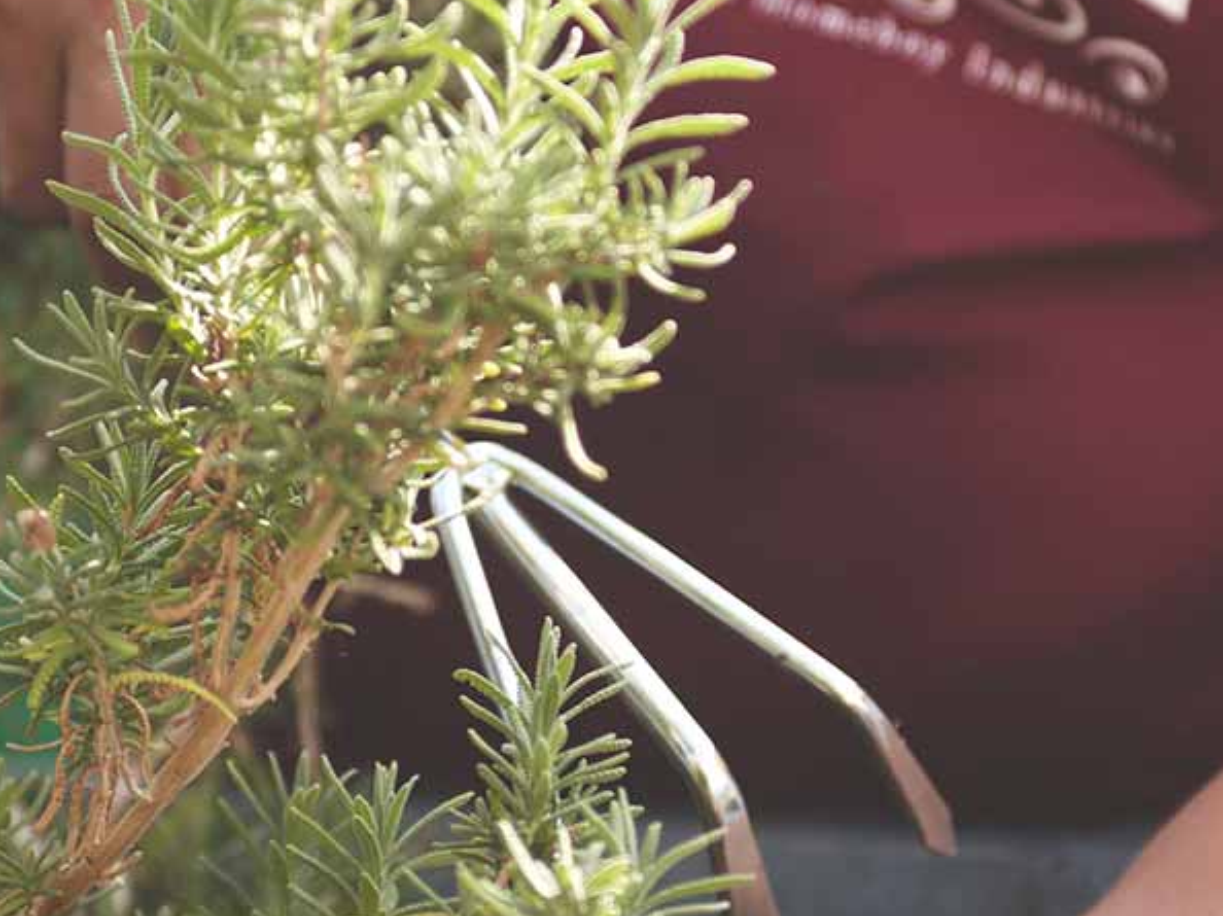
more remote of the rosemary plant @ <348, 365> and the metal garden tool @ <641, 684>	the metal garden tool
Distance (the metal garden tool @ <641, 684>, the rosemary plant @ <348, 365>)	5.8 inches
